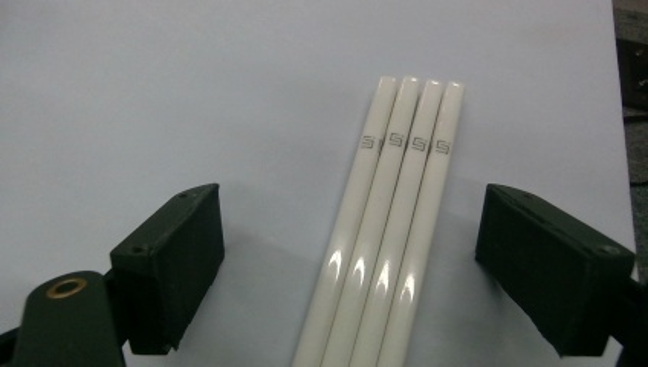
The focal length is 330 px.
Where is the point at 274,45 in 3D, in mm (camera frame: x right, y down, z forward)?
(-21, -60, 144)

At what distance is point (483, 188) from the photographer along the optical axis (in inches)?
4.41

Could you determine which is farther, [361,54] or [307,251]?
[361,54]

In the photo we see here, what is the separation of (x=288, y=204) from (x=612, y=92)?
136 mm

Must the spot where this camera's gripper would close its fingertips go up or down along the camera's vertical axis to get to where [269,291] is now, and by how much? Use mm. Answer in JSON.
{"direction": "down", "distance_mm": 25}

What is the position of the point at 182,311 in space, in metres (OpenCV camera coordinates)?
(-0.027, 0.024, 0.062)

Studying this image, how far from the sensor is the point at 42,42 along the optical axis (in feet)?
0.481

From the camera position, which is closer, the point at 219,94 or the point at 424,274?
the point at 424,274

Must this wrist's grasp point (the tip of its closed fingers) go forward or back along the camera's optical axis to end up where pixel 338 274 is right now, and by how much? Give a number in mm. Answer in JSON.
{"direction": "back", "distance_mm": 19}

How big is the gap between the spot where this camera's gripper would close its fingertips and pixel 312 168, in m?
0.017

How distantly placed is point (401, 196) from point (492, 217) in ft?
0.089

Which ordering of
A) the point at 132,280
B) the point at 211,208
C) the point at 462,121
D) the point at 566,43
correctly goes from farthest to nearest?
the point at 566,43 → the point at 462,121 → the point at 211,208 → the point at 132,280

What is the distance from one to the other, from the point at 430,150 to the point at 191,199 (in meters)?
0.077

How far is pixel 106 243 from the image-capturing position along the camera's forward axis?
0.103 meters

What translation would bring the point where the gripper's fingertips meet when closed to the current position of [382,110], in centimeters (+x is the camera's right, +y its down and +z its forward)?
(1.3, -3.2, 0.6)

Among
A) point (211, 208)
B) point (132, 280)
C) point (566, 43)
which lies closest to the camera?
point (132, 280)

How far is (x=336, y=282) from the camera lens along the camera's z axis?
0.092 metres

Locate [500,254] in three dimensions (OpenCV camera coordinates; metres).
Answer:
(0.044, 0.018, 0.082)

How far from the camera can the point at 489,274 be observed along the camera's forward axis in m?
0.099

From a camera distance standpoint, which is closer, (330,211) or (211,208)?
(211,208)

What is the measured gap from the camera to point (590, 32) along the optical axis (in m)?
0.148

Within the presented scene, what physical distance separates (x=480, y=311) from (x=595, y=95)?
103mm

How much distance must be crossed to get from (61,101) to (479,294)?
16.5 cm

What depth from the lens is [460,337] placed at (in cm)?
9.0

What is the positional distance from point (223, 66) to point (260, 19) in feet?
0.107

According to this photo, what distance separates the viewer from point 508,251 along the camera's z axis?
0.079 metres

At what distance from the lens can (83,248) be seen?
0.337ft
